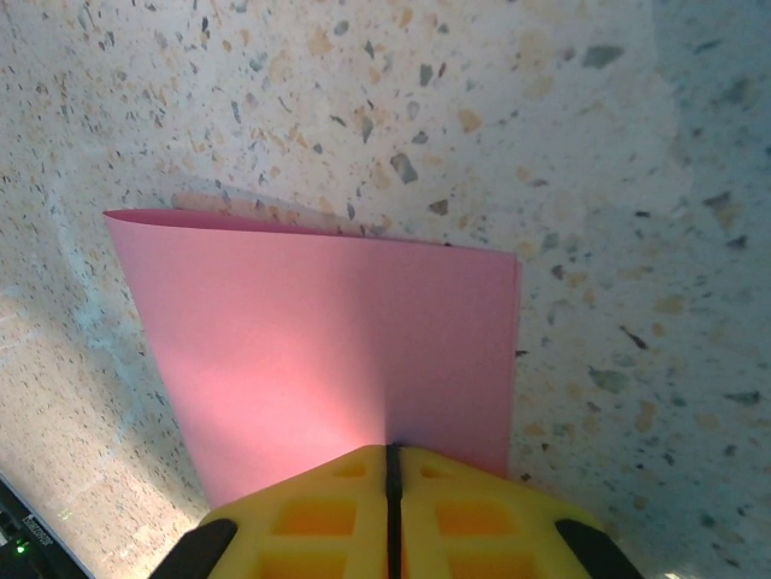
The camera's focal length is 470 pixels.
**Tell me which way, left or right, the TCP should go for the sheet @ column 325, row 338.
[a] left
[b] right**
a

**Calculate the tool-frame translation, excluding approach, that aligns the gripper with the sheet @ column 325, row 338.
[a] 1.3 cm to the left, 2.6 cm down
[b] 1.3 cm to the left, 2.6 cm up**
b

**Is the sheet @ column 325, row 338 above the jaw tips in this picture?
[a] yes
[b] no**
a

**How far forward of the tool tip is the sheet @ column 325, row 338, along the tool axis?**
0.7 cm

